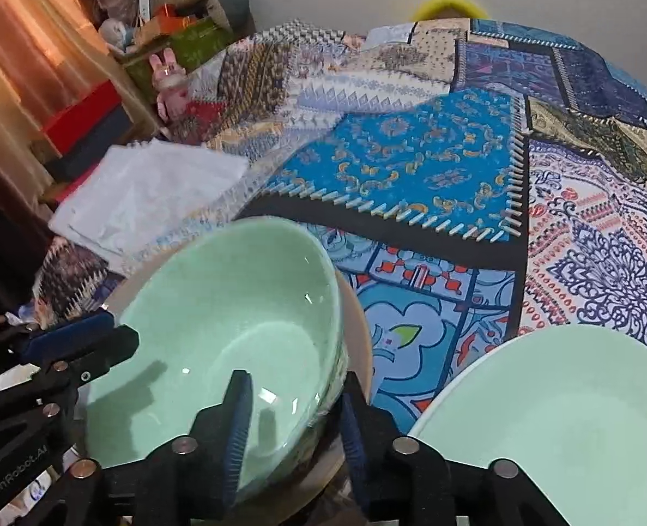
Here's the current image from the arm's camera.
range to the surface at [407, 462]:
67 mm.
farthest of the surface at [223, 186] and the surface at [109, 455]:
The surface at [223, 186].
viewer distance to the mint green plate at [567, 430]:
114 mm.
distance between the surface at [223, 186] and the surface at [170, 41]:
1054 mm.
